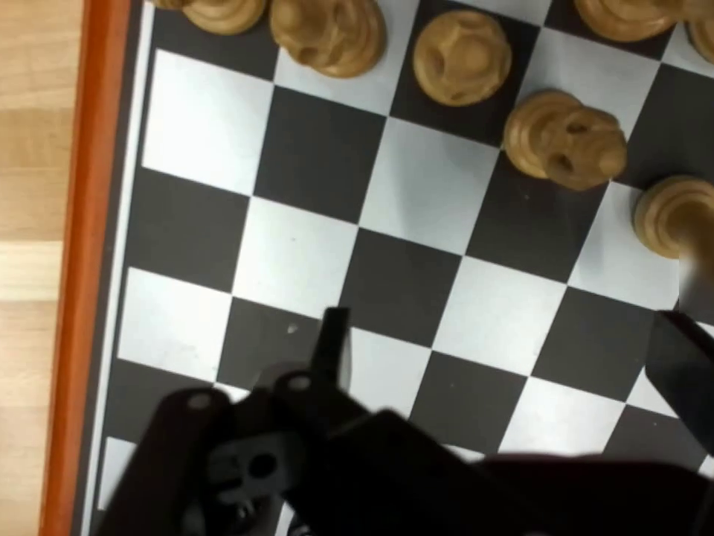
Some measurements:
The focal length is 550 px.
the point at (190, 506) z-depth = 8.4 cm
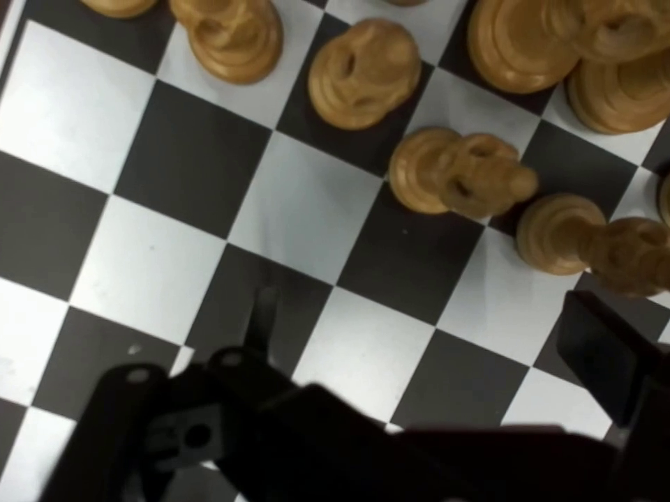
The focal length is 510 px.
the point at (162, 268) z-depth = 16.9 cm
